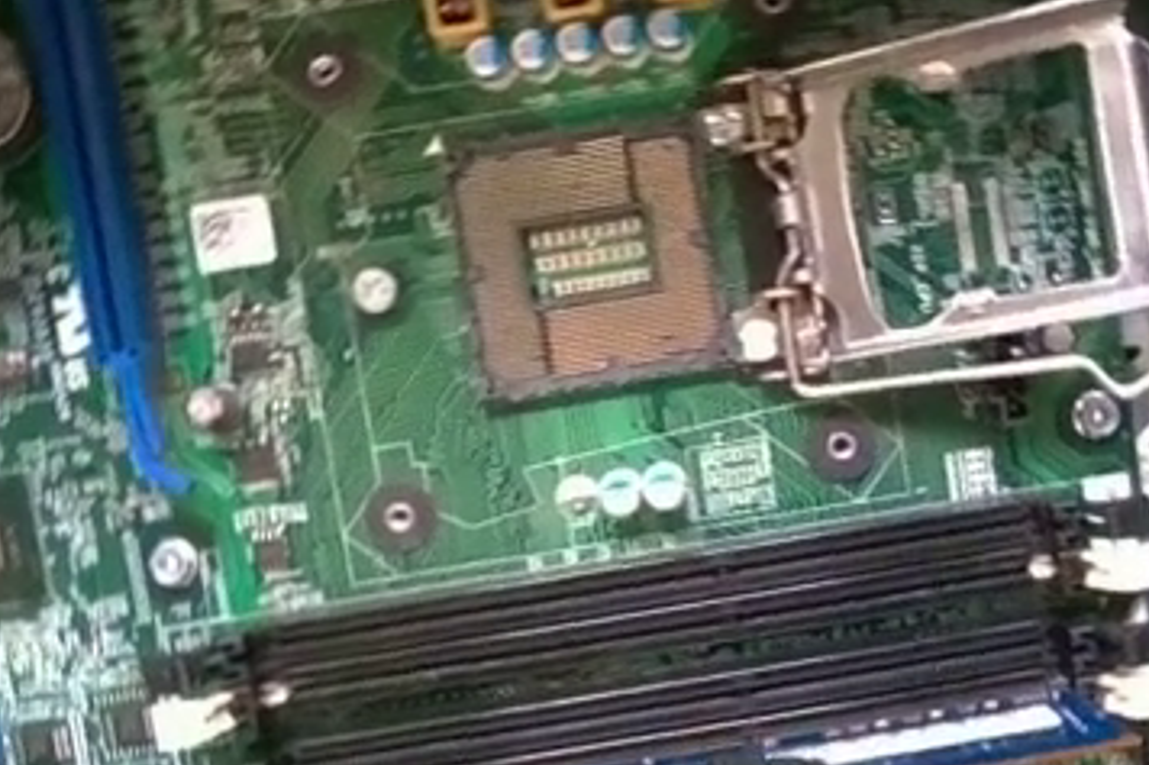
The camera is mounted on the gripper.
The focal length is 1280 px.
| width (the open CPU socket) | 4.0 cm |
